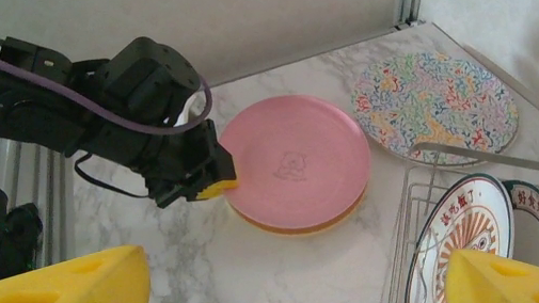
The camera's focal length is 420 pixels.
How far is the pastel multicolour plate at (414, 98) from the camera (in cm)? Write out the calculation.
True size ≈ 25.0 cm
Edges: (353, 108), (512, 99)
Size in pixels = √((512 − 353)² + (108 − 99)²) = 159 px
Distance = focal length × true size ÷ size in pixels = 420 × 25.0 ÷ 159 = 66.0 cm
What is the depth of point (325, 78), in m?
0.750
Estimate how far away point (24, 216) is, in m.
0.548
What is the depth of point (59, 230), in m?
0.555
